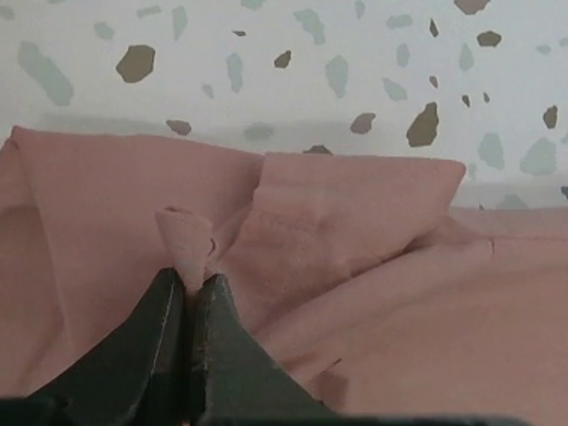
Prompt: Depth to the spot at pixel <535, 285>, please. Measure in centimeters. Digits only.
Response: 29.8

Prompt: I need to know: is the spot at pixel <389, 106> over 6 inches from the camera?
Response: Yes

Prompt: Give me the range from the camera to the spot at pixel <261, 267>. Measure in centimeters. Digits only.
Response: 23.7

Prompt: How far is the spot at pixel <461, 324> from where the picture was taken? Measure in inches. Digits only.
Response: 11.3

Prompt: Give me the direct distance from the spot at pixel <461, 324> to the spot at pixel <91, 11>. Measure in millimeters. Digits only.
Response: 220

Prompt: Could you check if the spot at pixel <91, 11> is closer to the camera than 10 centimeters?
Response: No

